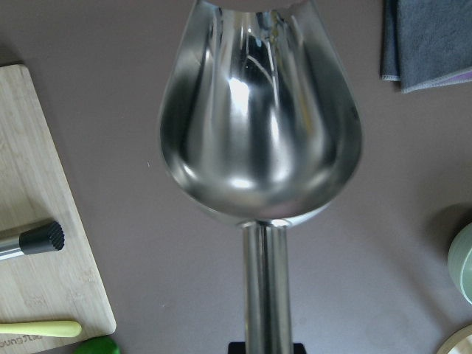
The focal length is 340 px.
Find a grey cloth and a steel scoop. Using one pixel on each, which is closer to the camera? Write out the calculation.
Grey cloth: at (428, 32), depth ≈ 39.3 cm
Steel scoop: at (261, 127), depth ≈ 13.3 cm
Comparison: 13.3 < 39.3
Answer: steel scoop
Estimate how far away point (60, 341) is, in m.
0.420
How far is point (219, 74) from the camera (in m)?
0.138
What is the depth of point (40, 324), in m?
0.406
